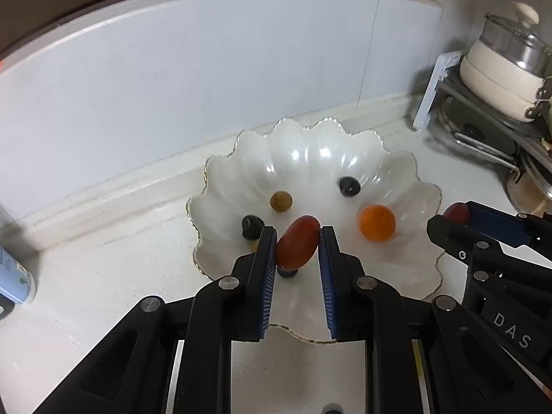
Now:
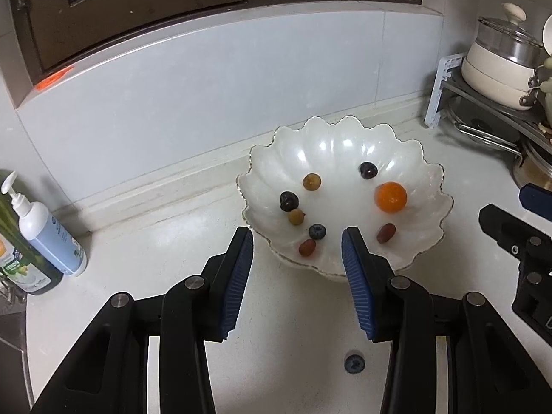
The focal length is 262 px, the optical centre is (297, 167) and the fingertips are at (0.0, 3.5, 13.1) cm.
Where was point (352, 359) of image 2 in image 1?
out of view
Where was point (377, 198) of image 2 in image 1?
[360, 223]
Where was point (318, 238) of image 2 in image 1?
[288, 276]
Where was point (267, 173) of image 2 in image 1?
[227, 191]
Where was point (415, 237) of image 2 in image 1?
[408, 277]
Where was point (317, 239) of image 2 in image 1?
[287, 277]
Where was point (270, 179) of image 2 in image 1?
[231, 198]
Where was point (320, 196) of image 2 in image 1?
[291, 217]
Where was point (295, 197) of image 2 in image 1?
[260, 221]
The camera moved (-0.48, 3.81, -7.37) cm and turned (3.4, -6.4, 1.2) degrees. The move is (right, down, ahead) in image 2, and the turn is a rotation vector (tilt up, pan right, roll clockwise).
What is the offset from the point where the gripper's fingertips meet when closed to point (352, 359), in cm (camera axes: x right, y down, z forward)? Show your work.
In image 1: out of view, so can't triangulate
Depth by eye ≈ 21.4 cm
Right of the camera ≈ 5.8 cm
Down from the camera ≈ 20.1 cm
From the fingertips = (right, down, depth) - fingertips = (5.8, 20.1, 21.4) - (0.0, 3.5, 13.1) = (5.8, 16.6, 8.3) cm
If I closed now, would that point be between the fingertips? no
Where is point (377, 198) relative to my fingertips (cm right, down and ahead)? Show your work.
In image 1: (360, 223)
Lens distortion: small
Without the rotation = (360, 223) rotated by (-3.4, 6.4, -1.2) degrees = (395, 240)
Disparity in y = 240 - 198 = 42 px
Pixels from centre = 240 - 167 = 73 px
Depth = (focal length * move down - pixels from centre * move ahead) / disparity = (262 * 3.81 - 73 * (-7.37)) / 42 = (998.22 - (-538.01)) / 42 = 1536.23 / 42 = 36.6 cm
Right of the camera ≈ 11.7 cm
Down from the camera ≈ 4.6 cm
From the fingertips = (right, down, depth) - fingertips = (11.7, 4.6, 36.6) - (0.0, 3.5, 13.1) = (11.7, 1.1, 23.5) cm
If I closed now, would that point be between the fingertips? no
